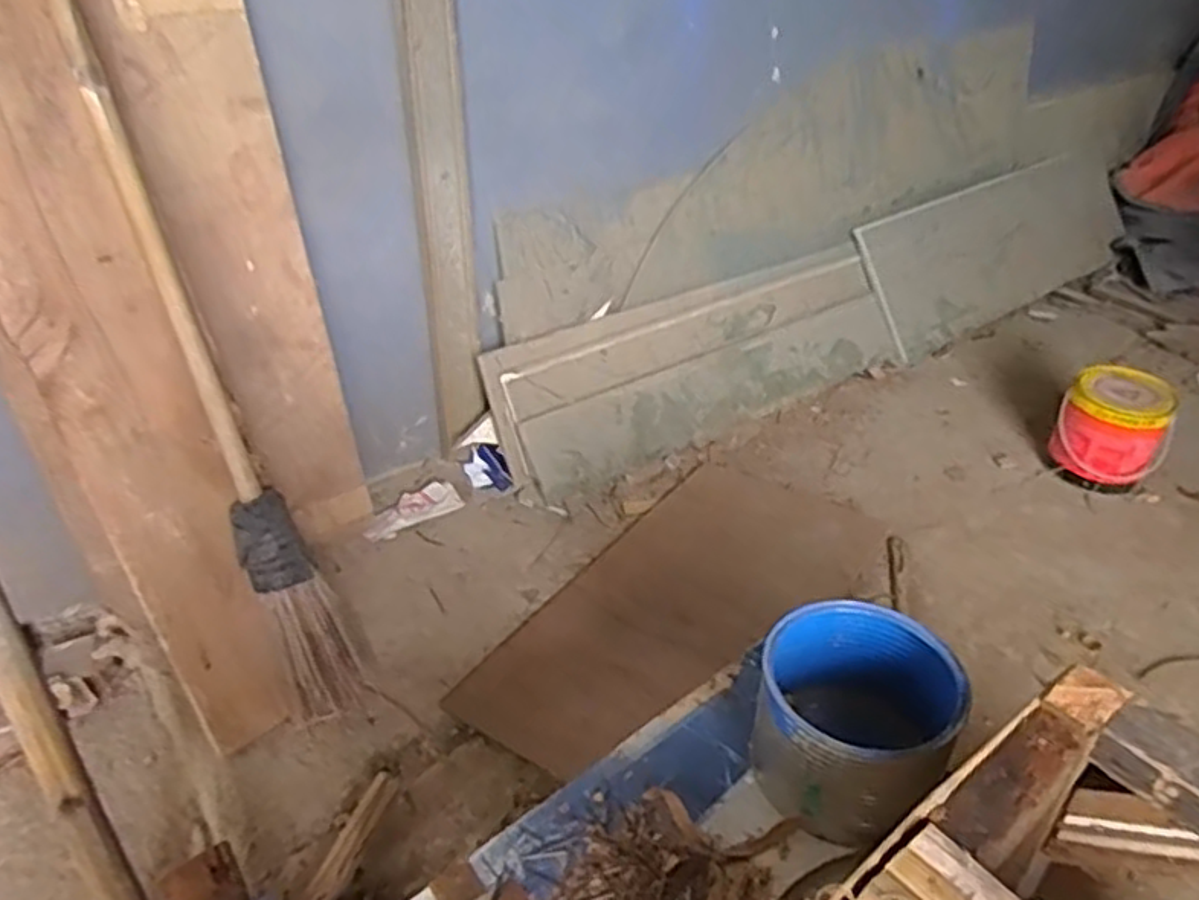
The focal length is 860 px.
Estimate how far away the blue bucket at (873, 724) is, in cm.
70.3
